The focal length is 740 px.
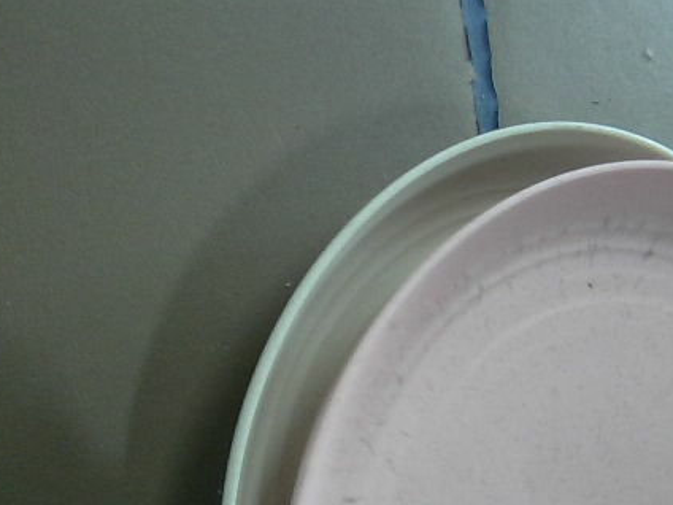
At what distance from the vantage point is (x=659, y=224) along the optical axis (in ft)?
0.699

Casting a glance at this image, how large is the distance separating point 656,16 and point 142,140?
201mm

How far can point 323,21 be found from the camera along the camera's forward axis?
0.217 metres

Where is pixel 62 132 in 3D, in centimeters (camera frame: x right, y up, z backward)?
(-6.7, 2.9, -18.2)

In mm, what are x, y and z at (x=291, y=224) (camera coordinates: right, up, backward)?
(-13, 8, -209)

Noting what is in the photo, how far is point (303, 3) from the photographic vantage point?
0.703ft

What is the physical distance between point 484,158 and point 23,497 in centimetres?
15.0

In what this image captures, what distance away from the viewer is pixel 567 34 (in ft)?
0.856

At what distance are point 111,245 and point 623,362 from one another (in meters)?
0.149

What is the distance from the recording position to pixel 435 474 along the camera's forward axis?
0.643 ft

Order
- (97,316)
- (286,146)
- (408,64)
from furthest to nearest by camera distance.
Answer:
(408,64) → (286,146) → (97,316)

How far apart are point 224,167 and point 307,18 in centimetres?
5.1

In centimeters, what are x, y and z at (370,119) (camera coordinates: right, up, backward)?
(1.0, 3.9, -22.2)

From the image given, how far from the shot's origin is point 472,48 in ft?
0.792

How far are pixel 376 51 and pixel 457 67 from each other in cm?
3.0

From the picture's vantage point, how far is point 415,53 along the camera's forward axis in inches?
9.09

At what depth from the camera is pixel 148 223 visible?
0.190 meters

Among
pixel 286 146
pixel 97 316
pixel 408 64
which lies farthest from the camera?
pixel 408 64

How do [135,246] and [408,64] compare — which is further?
[408,64]

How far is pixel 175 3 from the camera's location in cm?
19.7

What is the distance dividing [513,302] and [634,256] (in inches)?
1.60

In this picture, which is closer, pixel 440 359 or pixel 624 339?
pixel 440 359

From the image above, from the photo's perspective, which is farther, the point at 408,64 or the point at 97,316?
the point at 408,64
